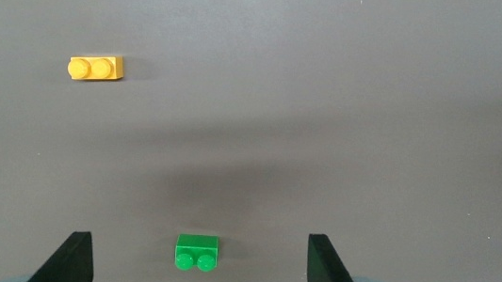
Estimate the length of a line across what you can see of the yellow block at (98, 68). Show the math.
True size ≈ 7.3 cm
Opposite edges: (68, 68), (122, 68)
Size in the image = 122 - 68 = 54 px
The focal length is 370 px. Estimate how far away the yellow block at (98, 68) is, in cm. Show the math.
Distance from the camera = focal length × true size / size in the image = 370 × 7.3 / 54 = 50.0 cm
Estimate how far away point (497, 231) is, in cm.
58.9
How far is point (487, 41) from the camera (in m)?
0.55
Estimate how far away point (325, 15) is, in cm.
53.6
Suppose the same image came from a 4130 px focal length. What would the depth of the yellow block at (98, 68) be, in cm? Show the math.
Distance from the camera = focal length × true size / size in the image = 4130 × 7.3 / 54 = 558.3 cm
